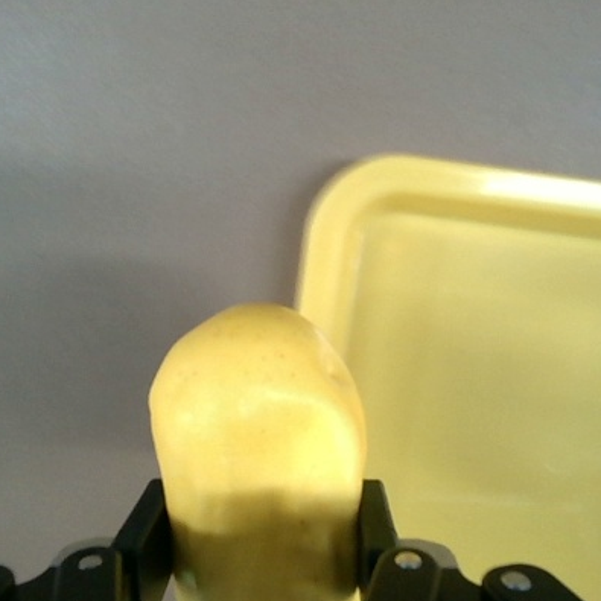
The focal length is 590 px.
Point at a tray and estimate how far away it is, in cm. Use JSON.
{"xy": [560, 344], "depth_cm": 28.4}
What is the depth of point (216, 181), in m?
0.271
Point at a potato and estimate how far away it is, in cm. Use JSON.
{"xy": [256, 410], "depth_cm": 13.0}
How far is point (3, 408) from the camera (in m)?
0.304
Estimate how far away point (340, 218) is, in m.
0.256
